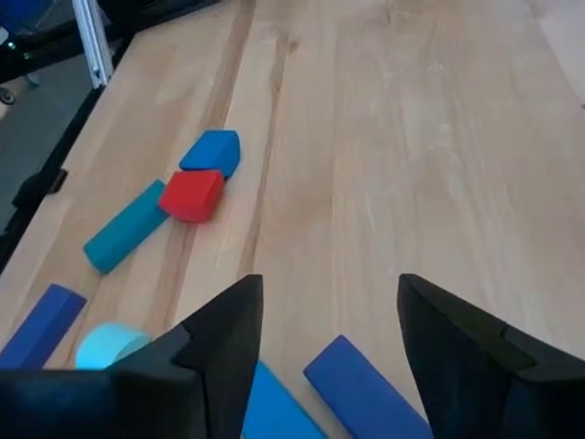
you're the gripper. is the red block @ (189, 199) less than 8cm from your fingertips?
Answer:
Nope.
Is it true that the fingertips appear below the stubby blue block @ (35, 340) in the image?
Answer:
Nope.
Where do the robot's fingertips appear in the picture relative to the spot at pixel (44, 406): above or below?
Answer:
Above.
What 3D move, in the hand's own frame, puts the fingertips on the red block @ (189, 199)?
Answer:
Left: 7.8cm, down: 2.1cm and forward: 14.9cm.
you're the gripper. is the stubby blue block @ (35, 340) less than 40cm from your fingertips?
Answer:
Yep.
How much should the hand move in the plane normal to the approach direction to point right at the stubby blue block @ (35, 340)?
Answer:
Left: 17.0cm and down: 9.9cm.
